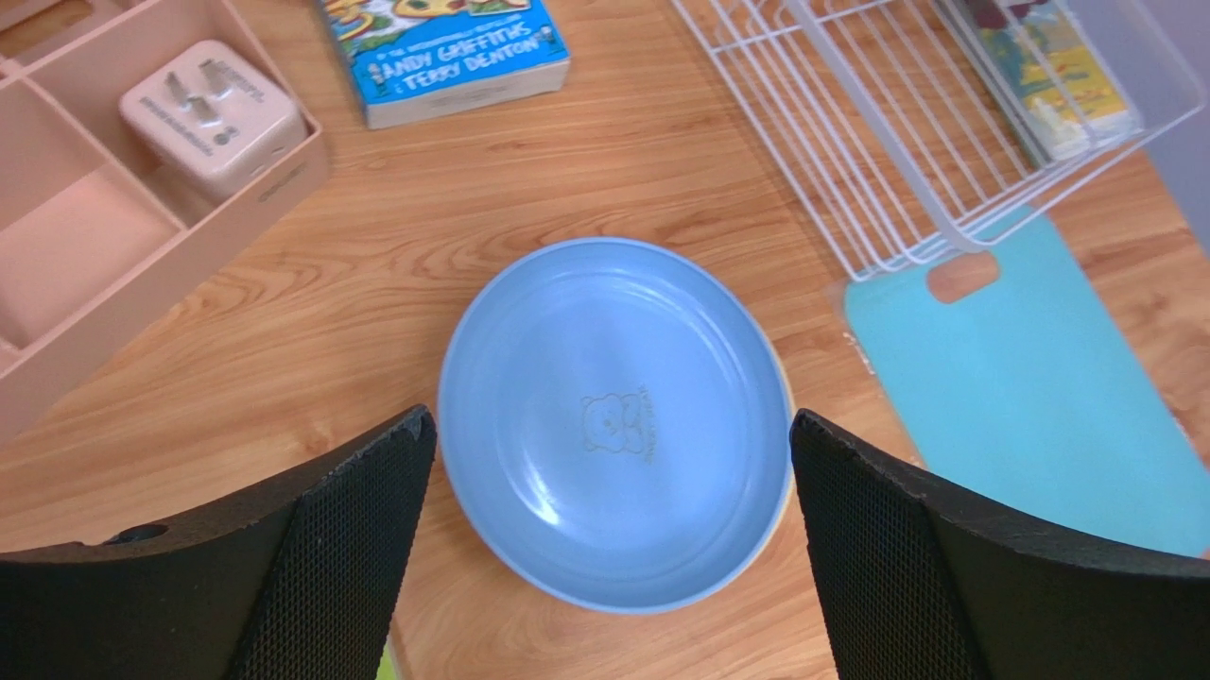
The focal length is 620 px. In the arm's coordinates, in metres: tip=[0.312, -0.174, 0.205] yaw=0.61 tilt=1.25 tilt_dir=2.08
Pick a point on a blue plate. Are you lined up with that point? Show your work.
Blue plate: pixel (615, 399)
Going straight down, the gripper lands at: (510, 501)
Offset right in the image ≈ 0.056 m
Offset up in the image ≈ 0.060 m
Image right, in the arm's axes = (cos(yaw), sin(yaw)) = (cos(0.61), sin(0.61)) = (0.820, 0.573)
Image up, in the arm's axes = (-sin(yaw), cos(yaw)) = (-0.573, 0.820)
Move = offset right * image right + offset up * image up = 0.056 * (0.820, 0.573) + 0.060 * (-0.573, 0.820) = (0.012, 0.081) m
New position = tip + move = (0.312, -0.174) + (0.012, 0.081) = (0.324, -0.093) m
Length of the move = sqrt(0.012^2 + 0.081^2) = 0.082 m
Lined up (within 0.02 m)? 0.082 >= 0.02, so no
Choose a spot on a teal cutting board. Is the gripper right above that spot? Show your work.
Teal cutting board: pixel (1040, 423)
Going straight down, the gripper lands at: (510, 501)
Offset right in the image ≈ 0.392 m
Offset up in the image ≈ 0.072 m
Image right, in the arm's axes = (cos(yaw), sin(yaw)) = (cos(0.61), sin(0.61)) = (0.820, 0.573)
Image up, in the arm's axes = (-sin(yaw), cos(yaw)) = (-0.573, 0.820)
Move = offset right * image right + offset up * image up = 0.392 * (0.820, 0.573) + 0.072 * (-0.573, 0.820) = (0.280, 0.284) m
New position = tip + move = (0.312, -0.174) + (0.280, 0.284) = (0.592, 0.110) m
Length of the move = sqrt(0.280^2 + 0.284^2) = 0.399 m
Lined up (within 0.02 m)? 0.399 >= 0.02, so no
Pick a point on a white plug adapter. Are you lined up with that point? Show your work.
White plug adapter: pixel (212, 114)
Going straight down, the gripper lands at: (510, 501)
Offset right in the image ≈ -0.155 m
Offset up in the image ≈ 0.160 m
Image right, in the arm's axes = (cos(yaw), sin(yaw)) = (cos(0.61), sin(0.61)) = (0.820, 0.573)
Image up, in the arm's axes = (-sin(yaw), cos(yaw)) = (-0.573, 0.820)
Move = offset right * image right + offset up * image up = -0.155 * (0.820, 0.573) + 0.160 * (-0.573, 0.820) = (-0.219, 0.042) m
New position = tip + move = (0.312, -0.174) + (-0.219, 0.042) = (0.093, -0.132) m
Length of the move = sqrt((-0.219)^2 + 0.042^2) = 0.223 m
Lined up (within 0.02 m)? 0.223 >= 0.02, so no
